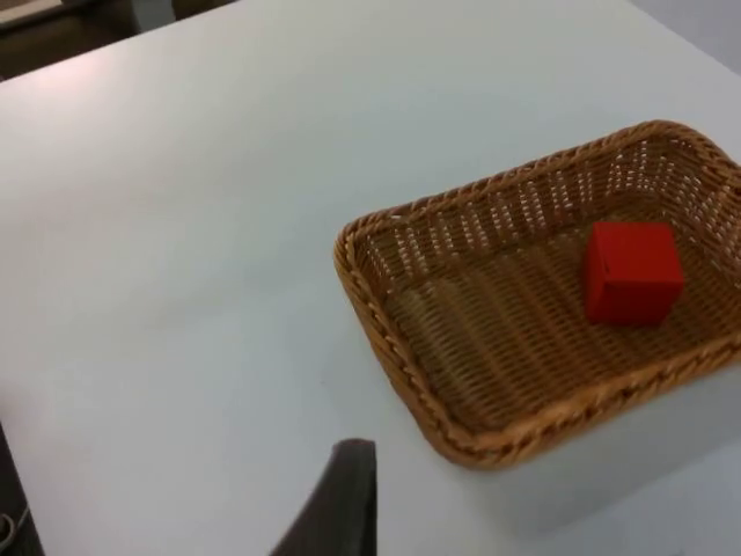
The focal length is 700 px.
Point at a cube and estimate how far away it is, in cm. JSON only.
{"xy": [631, 272], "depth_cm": 44.2}
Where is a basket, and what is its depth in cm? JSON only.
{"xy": [383, 336], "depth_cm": 42.6}
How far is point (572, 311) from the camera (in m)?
0.490
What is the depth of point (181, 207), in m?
0.569
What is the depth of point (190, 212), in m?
0.566
